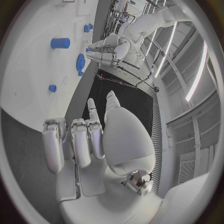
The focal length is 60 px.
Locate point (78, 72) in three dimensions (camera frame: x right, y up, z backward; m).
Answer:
(-0.143, 0.144, -0.247)

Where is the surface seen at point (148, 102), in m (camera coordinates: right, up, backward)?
(0.720, 0.140, -1.054)

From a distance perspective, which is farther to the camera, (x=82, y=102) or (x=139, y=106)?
(x=139, y=106)

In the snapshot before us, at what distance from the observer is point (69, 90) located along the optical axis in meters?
0.22

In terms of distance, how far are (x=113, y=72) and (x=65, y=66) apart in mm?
969

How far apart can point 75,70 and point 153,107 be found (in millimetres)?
1329

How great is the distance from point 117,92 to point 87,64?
659 mm

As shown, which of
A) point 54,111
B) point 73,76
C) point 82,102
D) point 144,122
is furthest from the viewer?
point 144,122

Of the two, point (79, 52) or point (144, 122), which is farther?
point (144, 122)

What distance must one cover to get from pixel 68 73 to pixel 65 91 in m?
0.05

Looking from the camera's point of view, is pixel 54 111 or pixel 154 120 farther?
pixel 154 120

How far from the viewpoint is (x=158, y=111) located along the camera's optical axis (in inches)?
43.84

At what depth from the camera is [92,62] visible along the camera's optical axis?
17.36 inches

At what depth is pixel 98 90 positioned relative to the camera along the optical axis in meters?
0.89

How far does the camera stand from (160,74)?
2046mm

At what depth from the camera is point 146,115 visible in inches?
38.50

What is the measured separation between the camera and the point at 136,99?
0.99 meters

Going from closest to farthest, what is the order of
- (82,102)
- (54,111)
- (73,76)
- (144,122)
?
(54,111), (73,76), (82,102), (144,122)

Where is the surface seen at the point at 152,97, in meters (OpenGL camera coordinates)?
(0.908, 0.237, -1.140)

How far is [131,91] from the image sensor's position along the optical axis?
1006 mm

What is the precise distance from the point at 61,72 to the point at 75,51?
0.284 ft

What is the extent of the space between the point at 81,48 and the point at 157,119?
141.9cm

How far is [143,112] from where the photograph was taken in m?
0.97
